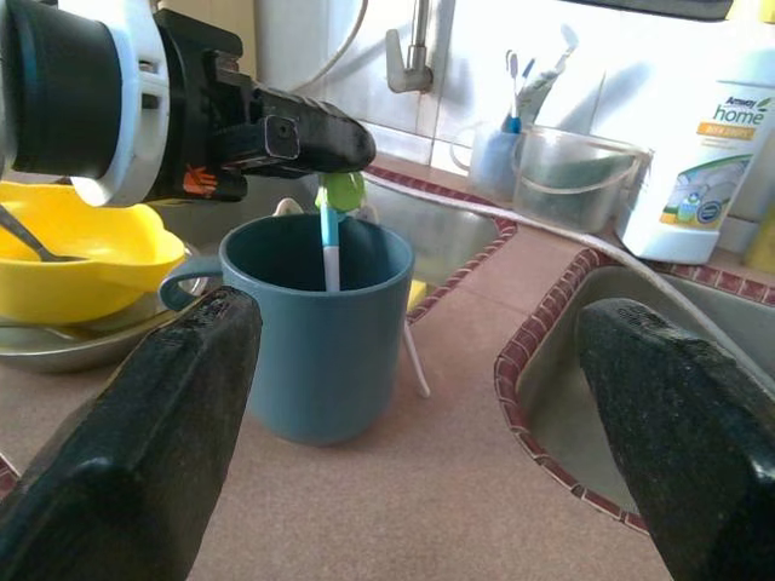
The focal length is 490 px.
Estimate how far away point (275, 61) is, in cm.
74.8
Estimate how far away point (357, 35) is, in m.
0.661
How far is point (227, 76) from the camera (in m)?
0.160
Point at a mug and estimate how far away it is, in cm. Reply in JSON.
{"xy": [316, 322], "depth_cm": 18.6}
